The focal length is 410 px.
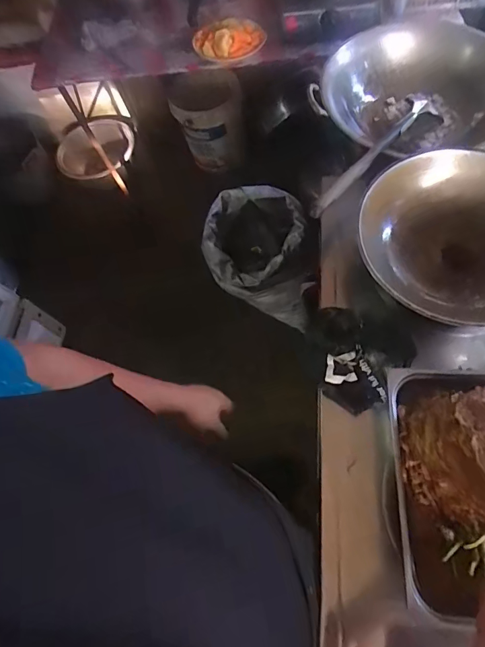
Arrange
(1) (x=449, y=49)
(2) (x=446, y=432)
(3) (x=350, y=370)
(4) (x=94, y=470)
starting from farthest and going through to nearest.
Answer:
(1) (x=449, y=49), (3) (x=350, y=370), (2) (x=446, y=432), (4) (x=94, y=470)

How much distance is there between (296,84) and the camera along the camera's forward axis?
1484 mm

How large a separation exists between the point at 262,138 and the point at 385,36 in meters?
0.79

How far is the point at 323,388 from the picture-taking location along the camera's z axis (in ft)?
2.27

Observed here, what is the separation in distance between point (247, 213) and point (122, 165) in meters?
0.78

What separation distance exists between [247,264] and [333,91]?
67.9 centimetres

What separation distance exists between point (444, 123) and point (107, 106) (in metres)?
1.54

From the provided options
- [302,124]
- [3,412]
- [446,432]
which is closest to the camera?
[3,412]

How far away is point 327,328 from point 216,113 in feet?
4.16

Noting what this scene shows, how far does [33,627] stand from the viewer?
208 mm

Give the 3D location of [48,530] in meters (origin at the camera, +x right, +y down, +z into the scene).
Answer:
(-0.099, 0.105, 0.230)

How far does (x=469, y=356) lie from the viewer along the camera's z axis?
0.70 m

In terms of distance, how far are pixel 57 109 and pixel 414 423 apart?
191.2 cm

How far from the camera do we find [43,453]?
24.3 cm

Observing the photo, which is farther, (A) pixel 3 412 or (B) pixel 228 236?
(B) pixel 228 236

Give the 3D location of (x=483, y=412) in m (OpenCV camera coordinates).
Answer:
(0.304, 0.109, 0.505)

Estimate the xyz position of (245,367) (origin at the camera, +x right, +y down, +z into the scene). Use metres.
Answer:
(0.021, 0.171, 1.691)

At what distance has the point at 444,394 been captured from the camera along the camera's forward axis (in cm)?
61.5

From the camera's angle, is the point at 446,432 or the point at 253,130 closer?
the point at 446,432

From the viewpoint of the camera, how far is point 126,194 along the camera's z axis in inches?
77.06

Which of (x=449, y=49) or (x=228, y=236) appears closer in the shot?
(x=449, y=49)

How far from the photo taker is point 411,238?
30.86 inches

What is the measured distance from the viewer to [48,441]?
9.75 inches
